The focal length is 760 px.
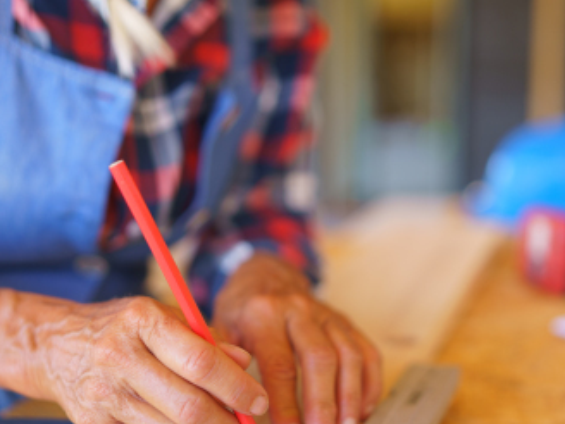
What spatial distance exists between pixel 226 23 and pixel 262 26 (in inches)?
3.9

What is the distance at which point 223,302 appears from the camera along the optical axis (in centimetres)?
80

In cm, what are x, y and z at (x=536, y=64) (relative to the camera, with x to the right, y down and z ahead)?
(154, -89, 463)

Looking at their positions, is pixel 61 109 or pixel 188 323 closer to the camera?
pixel 188 323

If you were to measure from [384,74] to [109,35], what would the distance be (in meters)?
7.20

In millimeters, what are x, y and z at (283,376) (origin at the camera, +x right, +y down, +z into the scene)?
(1, 142, 648)

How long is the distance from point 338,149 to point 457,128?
1.53m

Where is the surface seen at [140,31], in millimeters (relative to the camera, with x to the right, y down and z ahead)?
(-154, -195, 839)

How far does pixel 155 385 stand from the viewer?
54 cm

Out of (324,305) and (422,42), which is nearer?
(324,305)

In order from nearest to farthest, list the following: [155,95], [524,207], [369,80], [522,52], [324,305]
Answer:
[324,305]
[155,95]
[524,207]
[522,52]
[369,80]

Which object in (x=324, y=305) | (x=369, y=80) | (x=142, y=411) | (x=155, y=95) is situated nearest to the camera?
(x=142, y=411)

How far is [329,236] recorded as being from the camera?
1.70 meters

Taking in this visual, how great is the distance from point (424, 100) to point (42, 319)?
23.5ft

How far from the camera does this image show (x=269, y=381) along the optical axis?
643mm

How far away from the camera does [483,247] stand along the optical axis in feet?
4.78

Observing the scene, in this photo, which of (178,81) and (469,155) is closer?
(178,81)

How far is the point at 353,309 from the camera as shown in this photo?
107cm

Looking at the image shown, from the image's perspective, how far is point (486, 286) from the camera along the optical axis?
1.24m

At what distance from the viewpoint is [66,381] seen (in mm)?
587

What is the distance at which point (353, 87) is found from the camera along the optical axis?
6.47 meters

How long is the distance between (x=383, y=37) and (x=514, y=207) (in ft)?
21.4

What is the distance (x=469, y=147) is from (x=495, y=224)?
10.7ft
